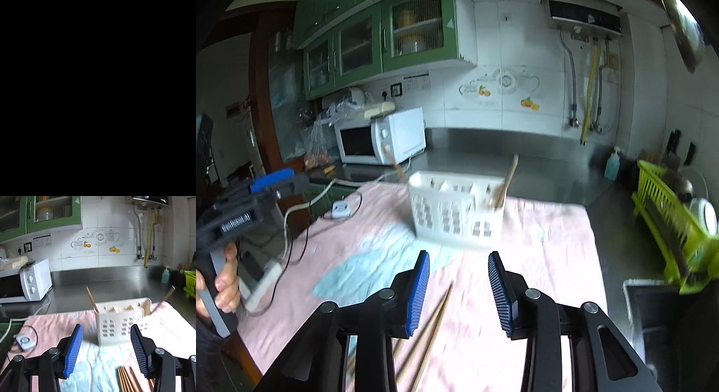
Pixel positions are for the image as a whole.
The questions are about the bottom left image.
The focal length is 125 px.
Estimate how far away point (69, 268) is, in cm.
106.4
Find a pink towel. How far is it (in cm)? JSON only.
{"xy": [57, 326], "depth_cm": 51.5}
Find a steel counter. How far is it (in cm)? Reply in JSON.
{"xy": [105, 284], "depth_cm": 105.1}
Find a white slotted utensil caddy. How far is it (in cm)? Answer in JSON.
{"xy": [119, 326], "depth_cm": 38.5}
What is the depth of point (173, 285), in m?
1.00
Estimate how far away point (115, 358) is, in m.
0.37
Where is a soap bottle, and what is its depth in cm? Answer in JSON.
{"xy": [165, 275], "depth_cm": 103.0}
